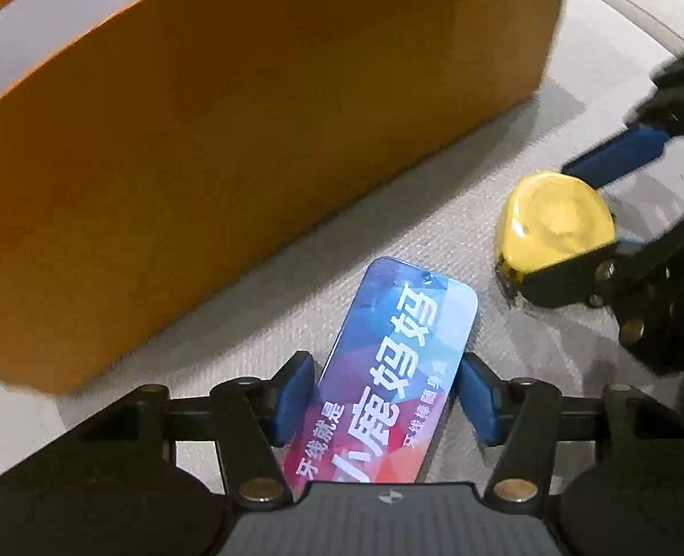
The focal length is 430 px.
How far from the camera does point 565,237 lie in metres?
0.148

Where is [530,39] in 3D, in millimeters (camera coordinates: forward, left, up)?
(162, -84, 109)

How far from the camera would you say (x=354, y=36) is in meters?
0.117

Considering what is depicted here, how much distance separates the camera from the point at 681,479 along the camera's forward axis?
1.85 inches

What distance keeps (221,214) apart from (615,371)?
0.164 metres

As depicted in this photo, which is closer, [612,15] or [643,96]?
[643,96]

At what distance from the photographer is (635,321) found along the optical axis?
91 mm

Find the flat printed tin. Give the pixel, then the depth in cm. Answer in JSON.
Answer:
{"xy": [388, 384], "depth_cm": 13.8}

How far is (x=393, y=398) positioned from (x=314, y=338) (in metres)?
0.048

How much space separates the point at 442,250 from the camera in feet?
0.597

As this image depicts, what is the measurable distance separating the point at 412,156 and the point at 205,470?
0.521ft

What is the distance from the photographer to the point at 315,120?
13.5 centimetres

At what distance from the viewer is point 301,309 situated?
178mm

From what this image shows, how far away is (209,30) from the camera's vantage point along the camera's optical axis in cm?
9.1

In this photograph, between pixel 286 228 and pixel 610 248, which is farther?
pixel 286 228

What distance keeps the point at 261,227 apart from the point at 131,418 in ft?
0.300

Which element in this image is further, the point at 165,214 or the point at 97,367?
the point at 97,367

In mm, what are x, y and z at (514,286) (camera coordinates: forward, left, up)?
(170, -71, -4)
